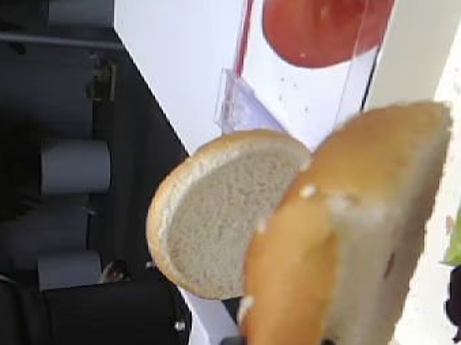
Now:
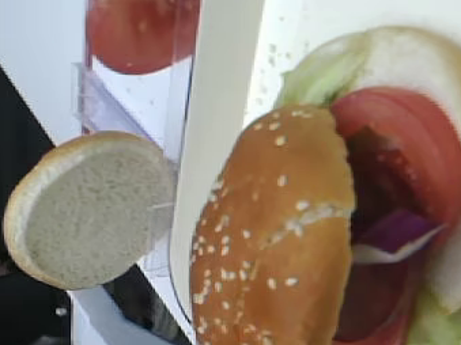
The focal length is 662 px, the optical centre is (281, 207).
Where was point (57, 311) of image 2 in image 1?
[176, 325]
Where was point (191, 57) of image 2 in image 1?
[375, 49]
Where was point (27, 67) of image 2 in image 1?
[170, 76]
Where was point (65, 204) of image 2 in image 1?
[213, 204]
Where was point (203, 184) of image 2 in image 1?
hidden
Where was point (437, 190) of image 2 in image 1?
out of view
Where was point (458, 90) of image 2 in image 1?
out of view
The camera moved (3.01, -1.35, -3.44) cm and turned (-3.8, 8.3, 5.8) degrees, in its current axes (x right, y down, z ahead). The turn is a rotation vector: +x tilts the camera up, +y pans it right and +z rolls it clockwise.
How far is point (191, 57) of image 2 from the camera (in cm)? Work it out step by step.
In image 1: (375, 49)
Lens distortion: small
Corrected for the turn = (375, 49) rotated by (3.8, -8.3, -5.8) degrees = (261, -1)
Disparity in x = 261 − 191 = 70 px
Pixels from centre = 261 − 281 = -20 px
Depth = (focal length × move right − pixels from centre × move ahead) ÷ disparity = (662 × 3.01 − (-20) × (-3.44)) ÷ 70 = (1992.62 − 68.8) ÷ 70 = 1923.82 ÷ 70 = 27.5 cm
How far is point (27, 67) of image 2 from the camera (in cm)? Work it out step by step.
In image 1: (170, 76)
Lens distortion: small
Corrected for the turn = (170, 76) rotated by (3.8, -8.3, -5.8) degrees = (50, 41)
Disparity in y = 41 − 67 = -26 px
Pixels from centre = 41 − 207 = -166 px
Depth = (focal length × move down − pixels from centre × move ahead) ÷ disparity = (662 × (-1.35) − (-166) × (-3.44)) ÷ (-26) = (-893.7 − 571.04) ÷ (-26) = -1464.74 ÷ (-26) = 56.3 cm
